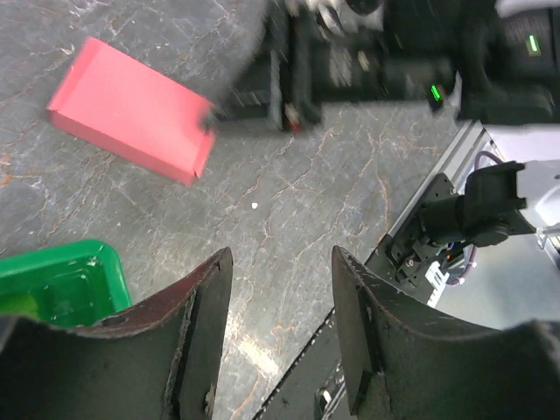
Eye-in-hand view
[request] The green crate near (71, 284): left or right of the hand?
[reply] left
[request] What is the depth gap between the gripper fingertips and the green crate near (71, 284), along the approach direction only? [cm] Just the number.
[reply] 4.9
